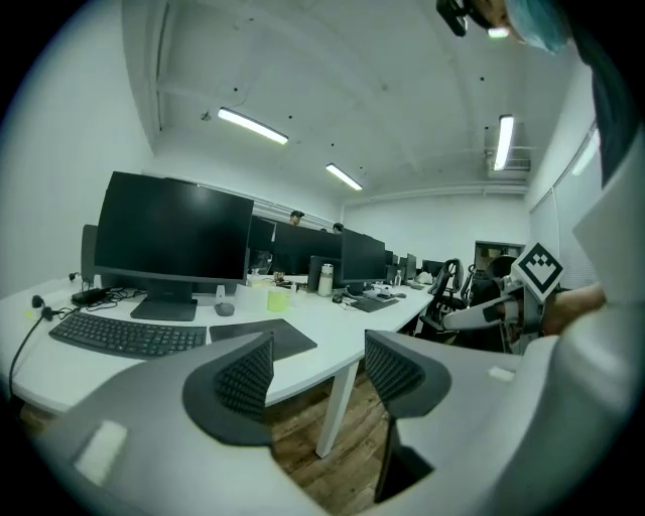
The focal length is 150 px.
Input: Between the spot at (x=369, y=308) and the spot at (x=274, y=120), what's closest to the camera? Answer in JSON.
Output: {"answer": "spot at (x=369, y=308)"}
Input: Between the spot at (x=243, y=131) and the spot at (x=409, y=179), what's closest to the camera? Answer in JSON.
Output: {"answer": "spot at (x=243, y=131)"}
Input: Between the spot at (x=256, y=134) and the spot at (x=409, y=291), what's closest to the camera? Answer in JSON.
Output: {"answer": "spot at (x=409, y=291)"}
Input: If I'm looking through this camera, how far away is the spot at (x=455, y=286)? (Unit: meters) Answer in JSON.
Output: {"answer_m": 1.27}
